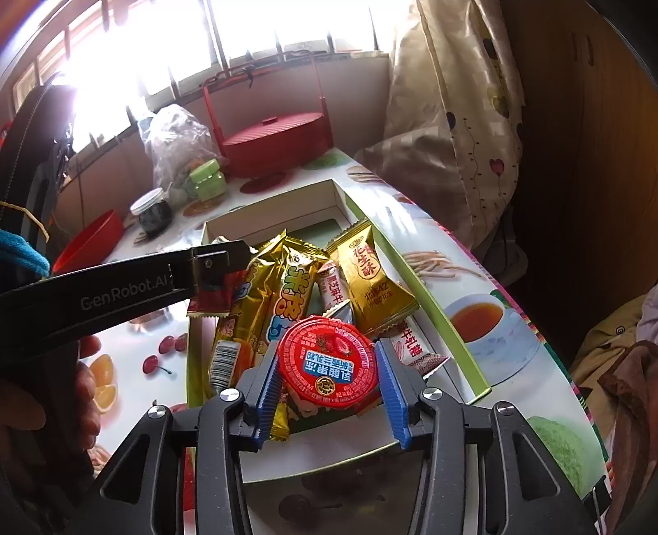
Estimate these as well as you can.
the red lid at (327,364) aperture needed (cm)	4.3
depth at the red lid at (327,364) (cm)	10.2
